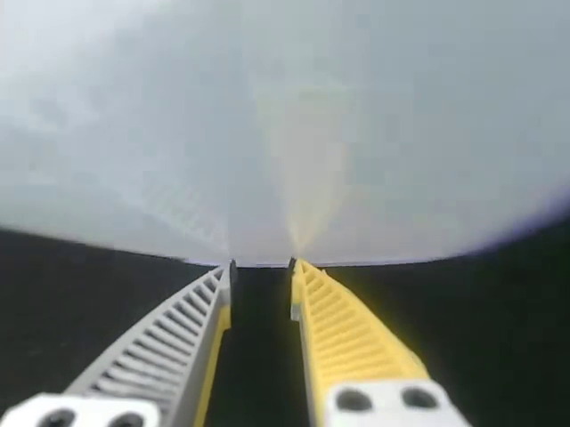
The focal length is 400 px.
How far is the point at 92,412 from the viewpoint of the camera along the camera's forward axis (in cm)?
6.9

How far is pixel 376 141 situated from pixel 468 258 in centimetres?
7.3

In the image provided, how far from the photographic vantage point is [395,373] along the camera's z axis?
82 mm

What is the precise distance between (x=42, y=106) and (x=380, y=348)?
13.3cm

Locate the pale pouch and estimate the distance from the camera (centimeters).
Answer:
(285, 125), 13.4 centimeters

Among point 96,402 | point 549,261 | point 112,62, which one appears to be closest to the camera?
point 96,402

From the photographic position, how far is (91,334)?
165mm

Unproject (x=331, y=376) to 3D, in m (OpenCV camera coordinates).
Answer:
(0.012, 0.035, 0.084)

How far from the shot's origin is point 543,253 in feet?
0.542

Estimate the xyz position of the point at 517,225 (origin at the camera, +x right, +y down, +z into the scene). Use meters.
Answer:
(0.096, 0.007, 0.161)

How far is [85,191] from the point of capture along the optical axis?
16.5cm

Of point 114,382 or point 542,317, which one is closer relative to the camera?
point 114,382

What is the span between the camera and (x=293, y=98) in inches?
5.05

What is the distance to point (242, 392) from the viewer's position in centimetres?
14.7

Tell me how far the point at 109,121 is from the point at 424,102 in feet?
0.344

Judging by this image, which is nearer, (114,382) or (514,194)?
(114,382)

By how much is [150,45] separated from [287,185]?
64 mm

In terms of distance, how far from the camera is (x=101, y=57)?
12.6 cm
